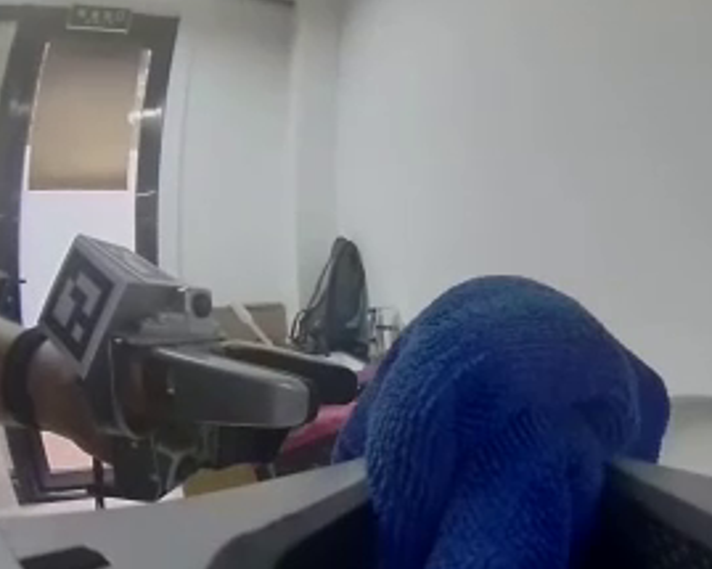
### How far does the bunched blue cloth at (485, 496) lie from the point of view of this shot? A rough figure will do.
roughly 3 in

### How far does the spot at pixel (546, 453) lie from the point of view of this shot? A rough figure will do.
roughly 3 in

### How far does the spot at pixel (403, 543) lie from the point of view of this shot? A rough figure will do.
roughly 3 in

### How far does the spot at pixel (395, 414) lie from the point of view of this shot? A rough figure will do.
roughly 3 in

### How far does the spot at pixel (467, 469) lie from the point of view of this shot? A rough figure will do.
roughly 3 in

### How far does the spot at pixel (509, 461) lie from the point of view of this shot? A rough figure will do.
roughly 3 in

